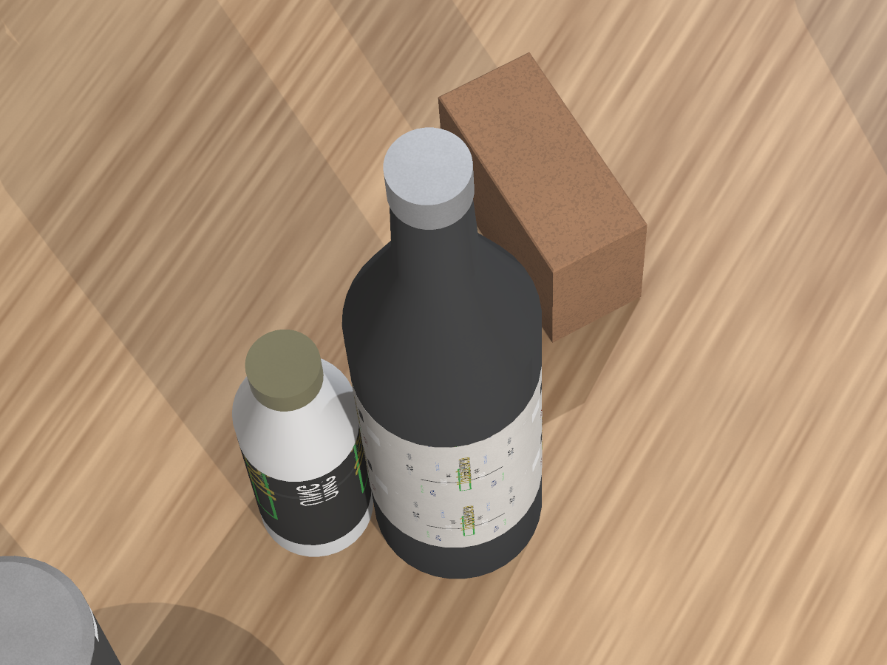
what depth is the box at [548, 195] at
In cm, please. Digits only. 101.3
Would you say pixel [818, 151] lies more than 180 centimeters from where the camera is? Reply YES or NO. NO.
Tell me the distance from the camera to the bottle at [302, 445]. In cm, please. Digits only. 91.9
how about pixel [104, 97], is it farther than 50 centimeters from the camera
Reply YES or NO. YES.
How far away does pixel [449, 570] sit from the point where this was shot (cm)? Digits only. 100.3
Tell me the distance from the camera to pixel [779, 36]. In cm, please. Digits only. 113.1
